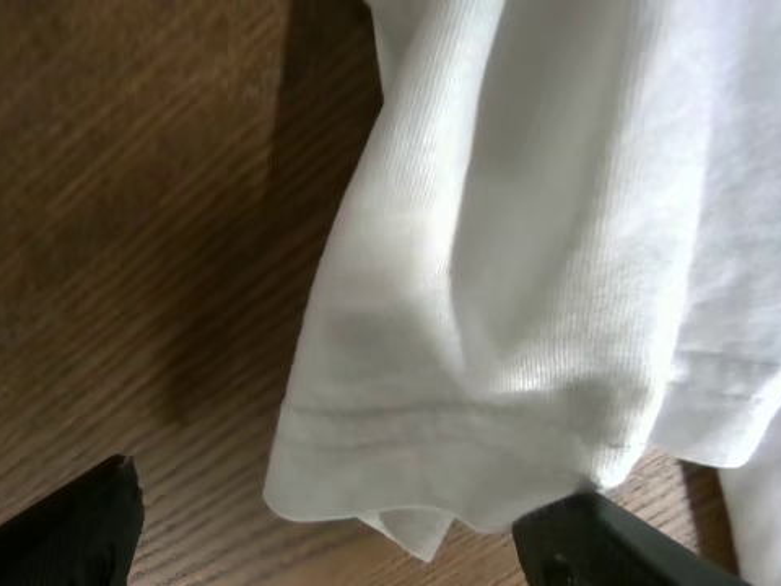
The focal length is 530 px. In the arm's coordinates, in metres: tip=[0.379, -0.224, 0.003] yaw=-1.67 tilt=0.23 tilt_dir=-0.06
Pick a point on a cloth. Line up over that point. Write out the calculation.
Cloth: at (583, 277)
Spot straight below the gripper: (326, 484)
Offset right in the image ≈ 0.036 m
Offset up in the image ≈ 0.041 m
Image right, in the arm's axes = (cos(yaw), sin(yaw)) = (cos(-1.67), sin(-1.67)) = (-0.099, -0.995)
Image up, in the arm's axes = (-sin(yaw), cos(yaw)) = (0.995, -0.099)
Move = offset right * image right + offset up * image up = 0.036 * (-0.099, -0.995) + 0.041 * (0.995, -0.099) = (0.037, -0.040) m
Goal = tip + move = (0.379, -0.224) + (0.037, -0.040) = (0.416, -0.264) m
Length of the move = sqrt(0.037^2 + (-0.040)^2) = 0.054 m
Lined up before moving (within 0.02 m)? 0.054 >= 0.02, so no
